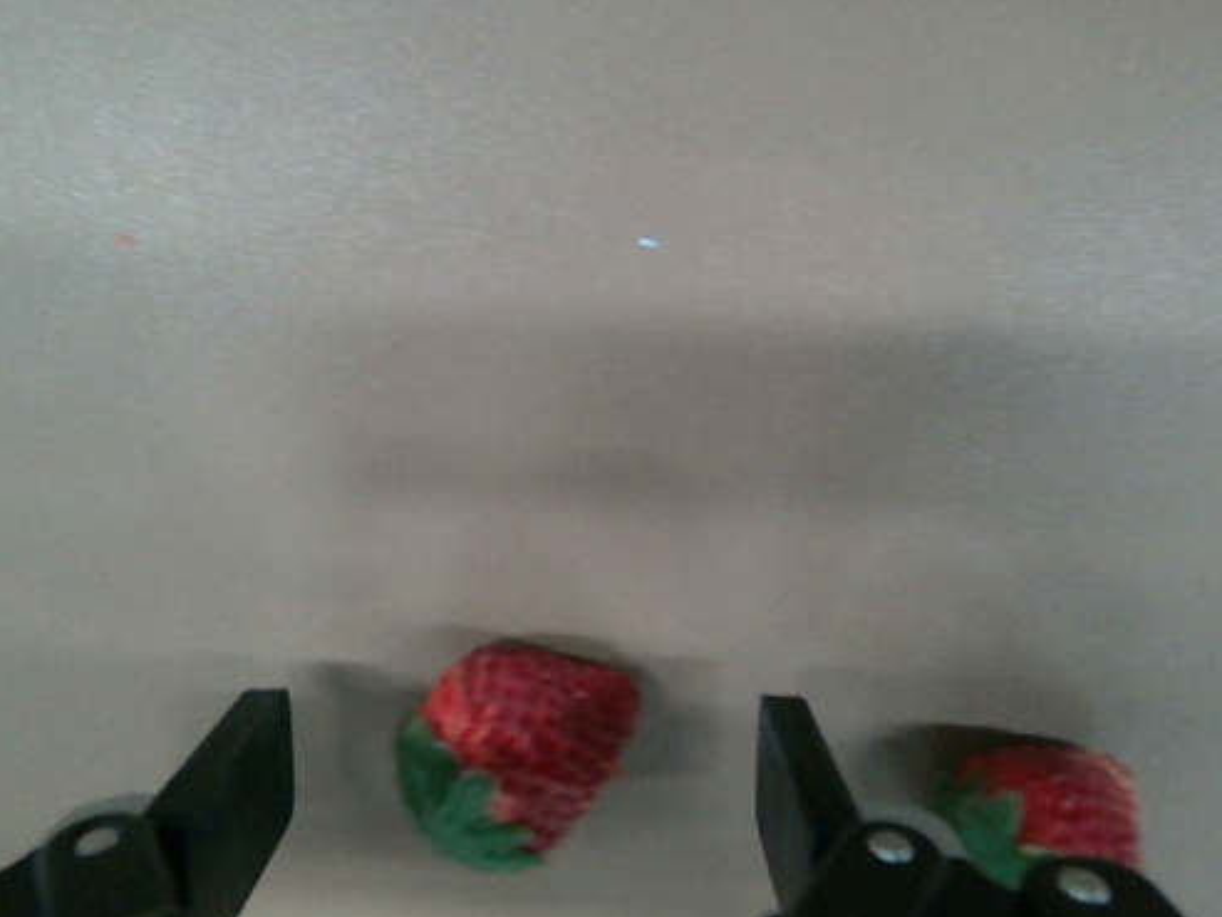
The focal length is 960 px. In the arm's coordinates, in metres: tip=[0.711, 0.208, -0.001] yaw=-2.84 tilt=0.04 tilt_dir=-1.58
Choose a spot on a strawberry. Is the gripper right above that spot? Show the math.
Strawberry: at (516, 739)
Spot straight below the gripper: (533, 727)
Gap right in the picture ≈ -0.001 m
Gap up in the picture ≈ 0.010 m
Picture right, in the arm's axes = (cos(yaw), sin(yaw)) = (cos(-2.84), sin(-2.84)) = (-0.955, -0.297)
Picture up, in the arm's axes = (-sin(yaw), cos(yaw)) = (0.297, -0.955)
Move = gap right × picture right + gap up × picture up = -0.001 × (-0.955, -0.297) + 0.010 × (0.297, -0.955) = (0.004, -0.009) m
Target = tip + move = (0.711, 0.208) + (0.004, -0.009) = (0.715, 0.199) m
Length of the move = √(0.004² + (-0.009)²) = 0.010 m
Lined up (within 0.02 m)? 0.010 < 0.02, so yes
